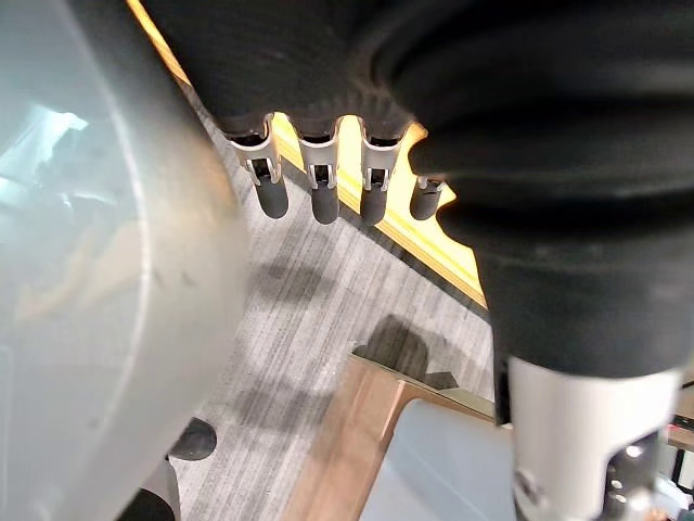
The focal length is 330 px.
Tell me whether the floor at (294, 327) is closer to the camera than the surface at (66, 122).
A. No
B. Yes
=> A. No
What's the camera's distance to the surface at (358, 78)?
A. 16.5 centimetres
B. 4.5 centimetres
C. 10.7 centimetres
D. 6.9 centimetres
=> D. 6.9 centimetres
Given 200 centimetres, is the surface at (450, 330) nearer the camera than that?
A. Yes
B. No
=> A. Yes
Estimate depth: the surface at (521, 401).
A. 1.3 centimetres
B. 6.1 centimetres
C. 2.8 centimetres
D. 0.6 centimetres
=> B. 6.1 centimetres
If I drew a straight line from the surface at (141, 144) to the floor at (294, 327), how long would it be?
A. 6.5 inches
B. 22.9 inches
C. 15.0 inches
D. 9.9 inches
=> B. 22.9 inches
